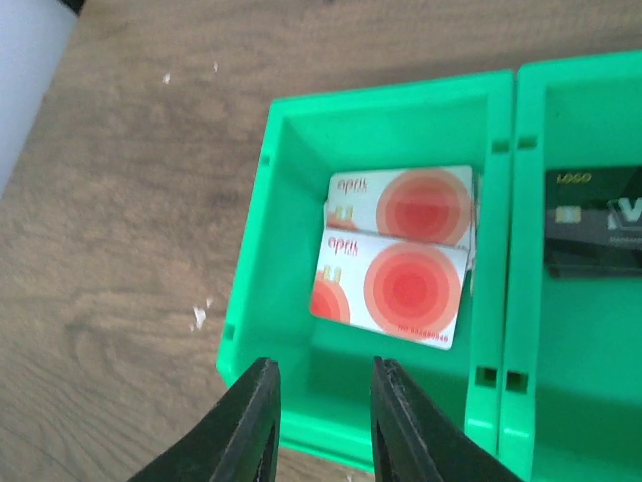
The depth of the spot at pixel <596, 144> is 18.4 centimeters.
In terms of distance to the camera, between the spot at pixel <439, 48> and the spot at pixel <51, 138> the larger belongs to the spot at pixel <51, 138>.
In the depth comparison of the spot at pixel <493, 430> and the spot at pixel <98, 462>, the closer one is the spot at pixel <493, 430>.
